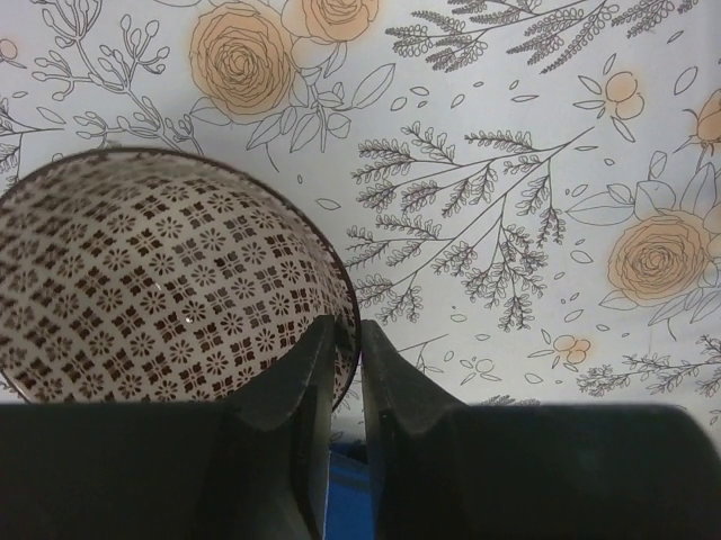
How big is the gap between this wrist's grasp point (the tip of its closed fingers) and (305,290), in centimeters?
3.3

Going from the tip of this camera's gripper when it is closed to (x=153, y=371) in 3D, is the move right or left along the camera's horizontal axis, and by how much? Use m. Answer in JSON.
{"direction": "left", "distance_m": 0.080}

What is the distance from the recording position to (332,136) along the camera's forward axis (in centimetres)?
17.0

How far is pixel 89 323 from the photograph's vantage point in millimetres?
166

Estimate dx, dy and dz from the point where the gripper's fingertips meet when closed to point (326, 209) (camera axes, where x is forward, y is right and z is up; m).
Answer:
(0.033, -0.009, 0.044)

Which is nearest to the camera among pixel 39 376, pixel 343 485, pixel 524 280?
pixel 39 376

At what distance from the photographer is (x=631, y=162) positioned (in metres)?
0.17

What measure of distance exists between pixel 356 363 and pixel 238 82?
11.2 cm

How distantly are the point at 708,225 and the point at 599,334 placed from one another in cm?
6.0

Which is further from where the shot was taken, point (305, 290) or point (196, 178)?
point (305, 290)

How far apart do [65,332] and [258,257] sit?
2.94 inches

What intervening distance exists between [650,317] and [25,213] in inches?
9.39

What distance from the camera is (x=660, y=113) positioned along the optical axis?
158 millimetres

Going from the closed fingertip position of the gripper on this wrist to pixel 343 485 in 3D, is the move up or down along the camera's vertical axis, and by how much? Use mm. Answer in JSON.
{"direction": "down", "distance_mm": 82}

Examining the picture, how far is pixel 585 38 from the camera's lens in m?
0.15

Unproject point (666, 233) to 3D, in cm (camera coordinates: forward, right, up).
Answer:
(17.6, 12.7, 1.6)

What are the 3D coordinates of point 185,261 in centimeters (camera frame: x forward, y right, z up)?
(18.0, -6.8, 0.5)

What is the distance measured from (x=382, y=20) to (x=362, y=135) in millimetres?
39

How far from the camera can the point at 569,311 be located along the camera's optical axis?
193 mm

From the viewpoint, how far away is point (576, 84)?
15.6 cm

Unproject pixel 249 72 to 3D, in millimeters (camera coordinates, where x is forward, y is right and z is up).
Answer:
(162, -38, 75)

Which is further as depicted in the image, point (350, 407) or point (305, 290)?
point (350, 407)

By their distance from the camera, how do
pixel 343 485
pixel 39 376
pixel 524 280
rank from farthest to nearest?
pixel 343 485, pixel 524 280, pixel 39 376

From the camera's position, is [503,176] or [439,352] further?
[439,352]

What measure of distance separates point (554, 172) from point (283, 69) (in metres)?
0.11

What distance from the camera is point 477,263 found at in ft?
0.61

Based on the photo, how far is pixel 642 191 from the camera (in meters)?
0.17
